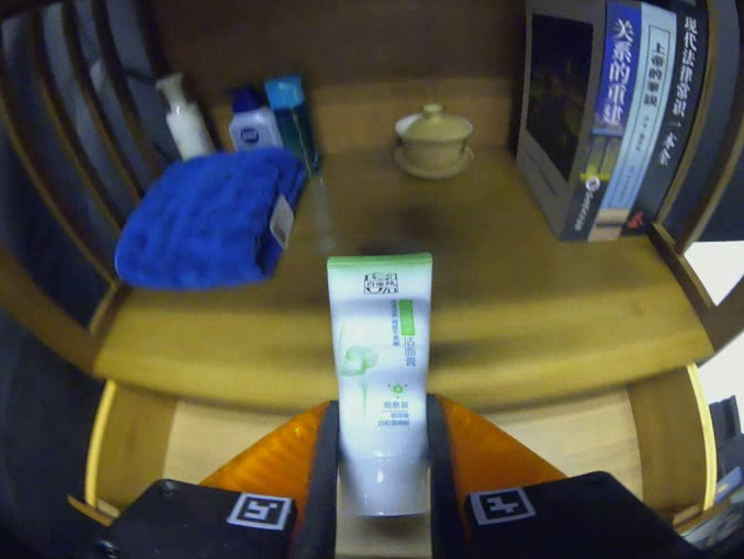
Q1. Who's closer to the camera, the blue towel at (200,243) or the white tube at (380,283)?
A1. The white tube.

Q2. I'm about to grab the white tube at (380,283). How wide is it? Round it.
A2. 3 cm.

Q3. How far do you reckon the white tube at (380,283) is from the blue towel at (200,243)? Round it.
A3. 23 cm.

